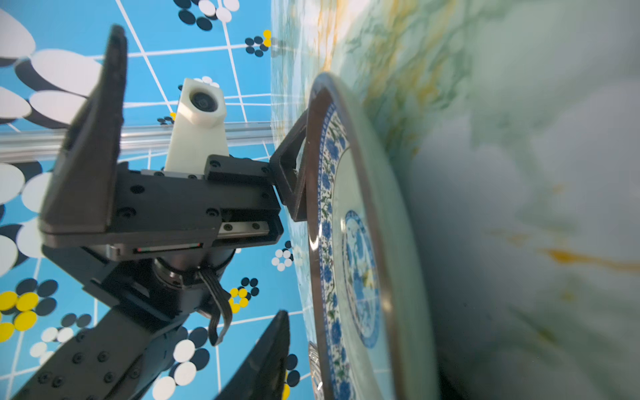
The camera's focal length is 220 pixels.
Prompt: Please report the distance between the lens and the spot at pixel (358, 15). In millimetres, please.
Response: 90 mm

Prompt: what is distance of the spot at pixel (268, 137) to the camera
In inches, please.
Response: 23.1 in

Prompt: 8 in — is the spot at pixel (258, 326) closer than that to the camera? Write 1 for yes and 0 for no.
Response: 0

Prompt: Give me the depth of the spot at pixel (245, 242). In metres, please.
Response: 0.166 m

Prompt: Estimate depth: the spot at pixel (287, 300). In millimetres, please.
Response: 506 mm

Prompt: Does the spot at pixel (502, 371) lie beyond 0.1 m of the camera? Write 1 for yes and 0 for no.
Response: 0

